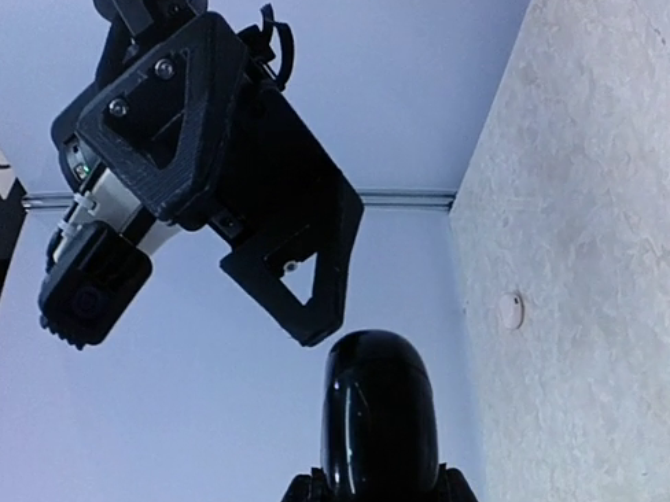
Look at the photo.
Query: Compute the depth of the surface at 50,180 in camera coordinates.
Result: The depth is 0.922 meters.
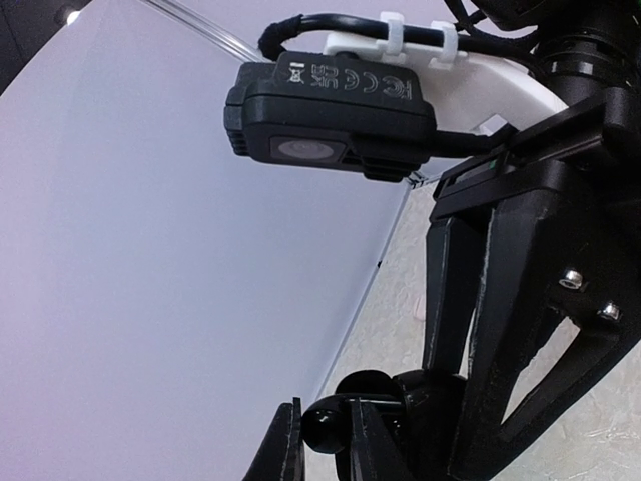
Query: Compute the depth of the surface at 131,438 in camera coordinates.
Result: The depth is 0.550 meters.
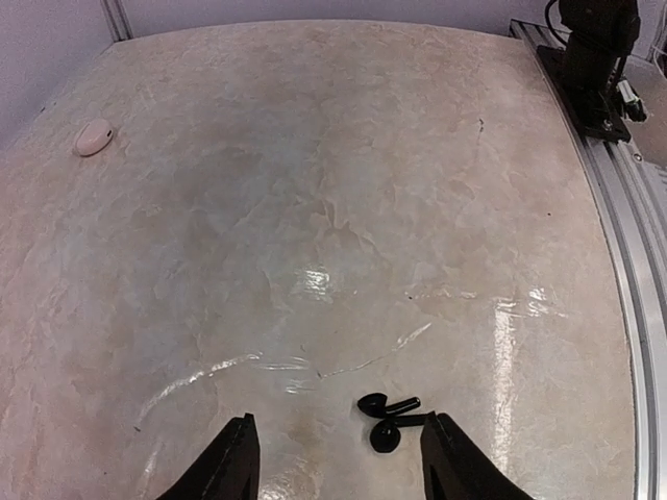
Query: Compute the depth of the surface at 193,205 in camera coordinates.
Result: The depth is 0.270 meters.
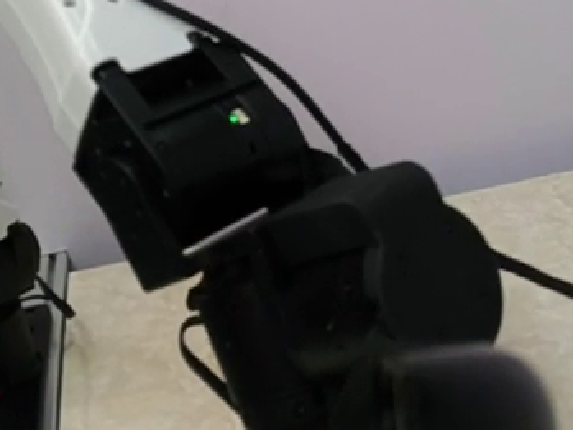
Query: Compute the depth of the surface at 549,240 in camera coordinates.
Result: The depth is 0.754 meters.
